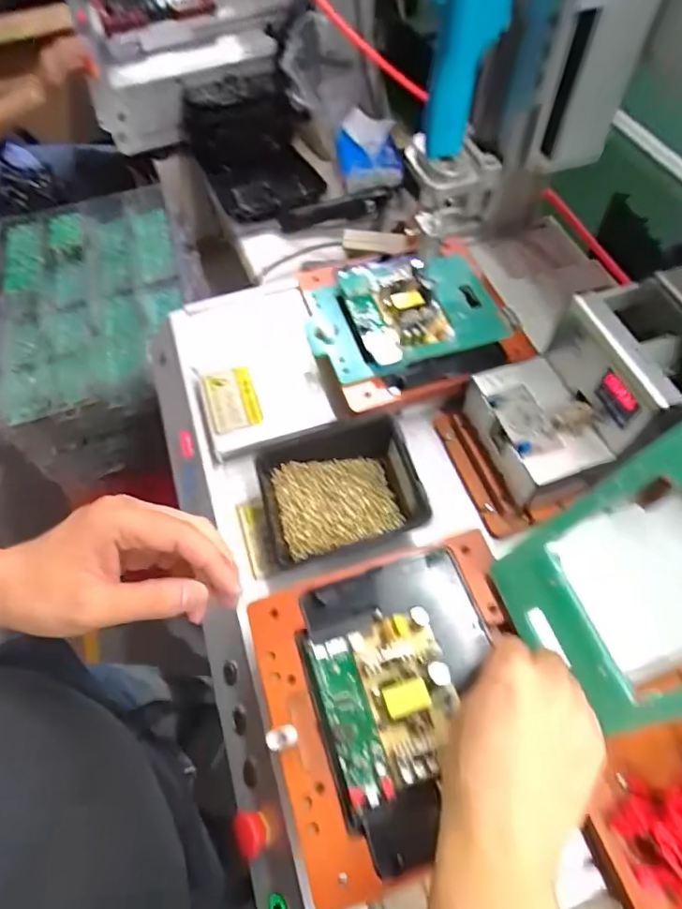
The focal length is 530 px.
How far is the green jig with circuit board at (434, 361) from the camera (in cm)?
54.8
